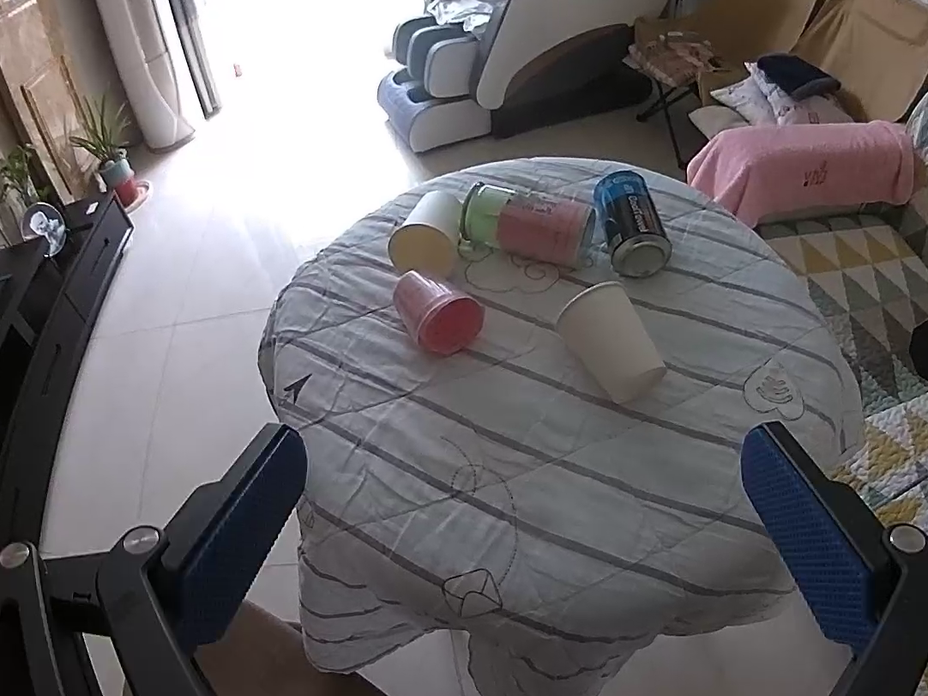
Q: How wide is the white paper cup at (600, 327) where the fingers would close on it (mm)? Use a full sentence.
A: A gripper closing on the white paper cup at (600, 327) needs an opening of about 61 mm.
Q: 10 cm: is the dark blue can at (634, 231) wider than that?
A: No.
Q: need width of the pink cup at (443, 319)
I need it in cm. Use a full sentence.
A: Measured across, the pink cup at (443, 319) comes to 5.7 cm.
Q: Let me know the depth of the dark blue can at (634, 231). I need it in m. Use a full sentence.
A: From the viewpoint of this photo, the dark blue can at (634, 231) is 0.526 m away.
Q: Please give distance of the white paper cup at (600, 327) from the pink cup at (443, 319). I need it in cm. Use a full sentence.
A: The straight-line distance between the white paper cup at (600, 327) and the pink cup at (443, 319) is 13.8 cm.
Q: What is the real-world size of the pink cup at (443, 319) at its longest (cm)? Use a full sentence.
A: Lengthwise, the pink cup at (443, 319) comes in at around 8.7 cm.
